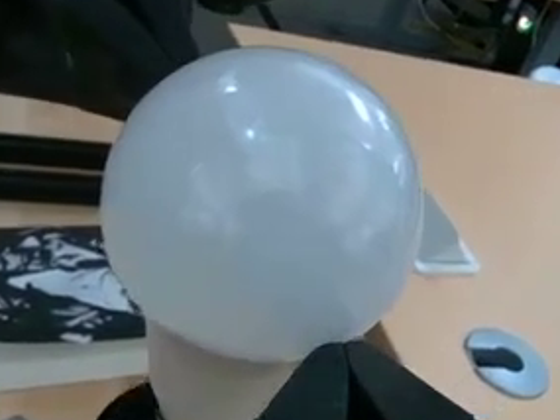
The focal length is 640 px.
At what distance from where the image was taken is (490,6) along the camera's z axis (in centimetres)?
363.3

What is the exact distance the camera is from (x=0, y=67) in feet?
0.564

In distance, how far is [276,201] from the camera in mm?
111

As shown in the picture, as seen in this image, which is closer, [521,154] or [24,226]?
[24,226]

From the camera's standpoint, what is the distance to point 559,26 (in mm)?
2563

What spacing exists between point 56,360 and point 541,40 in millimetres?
2641

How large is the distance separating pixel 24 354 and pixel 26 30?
0.280 metres

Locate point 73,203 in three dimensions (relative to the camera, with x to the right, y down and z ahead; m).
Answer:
(-0.172, -0.005, 0.540)

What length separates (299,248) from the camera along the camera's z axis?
0.112m

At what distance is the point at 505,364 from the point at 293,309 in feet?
1.506

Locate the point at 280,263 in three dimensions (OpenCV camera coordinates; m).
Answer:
(0.000, 0.010, 0.112)

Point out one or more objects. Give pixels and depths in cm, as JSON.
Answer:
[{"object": "globe", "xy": [258, 207], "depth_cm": 11.1}]

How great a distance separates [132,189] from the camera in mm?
118

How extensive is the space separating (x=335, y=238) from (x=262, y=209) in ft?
0.045

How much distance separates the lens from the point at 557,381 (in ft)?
1.712

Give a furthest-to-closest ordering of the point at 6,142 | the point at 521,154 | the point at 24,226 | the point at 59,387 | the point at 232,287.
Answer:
the point at 521,154, the point at 6,142, the point at 24,226, the point at 59,387, the point at 232,287

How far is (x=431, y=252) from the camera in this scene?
0.619m

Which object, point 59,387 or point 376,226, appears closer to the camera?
point 376,226
